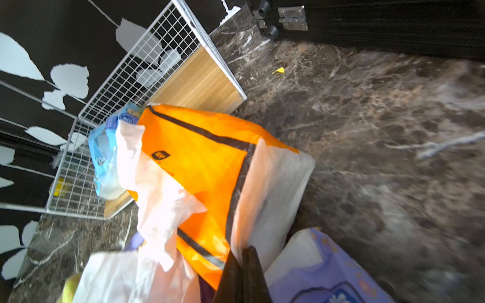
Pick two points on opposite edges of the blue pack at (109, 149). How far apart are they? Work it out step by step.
Real size: about 14.0 cm
Endpoints: (99, 196), (118, 110)
Size in the image = sqrt((118 - 99)^2 + (196 - 110)^2) = 88 px
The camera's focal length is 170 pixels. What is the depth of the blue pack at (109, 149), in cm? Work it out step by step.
Depth = focal length * real size / size in the image = 170 * 14.0 / 88 = 27.0 cm
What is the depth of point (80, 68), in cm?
39.0
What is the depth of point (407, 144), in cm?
12.3
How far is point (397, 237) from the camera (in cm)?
10.9
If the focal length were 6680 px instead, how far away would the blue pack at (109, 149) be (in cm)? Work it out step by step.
Depth = focal length * real size / size in the image = 6680 * 14.0 / 88 = 1062.7 cm
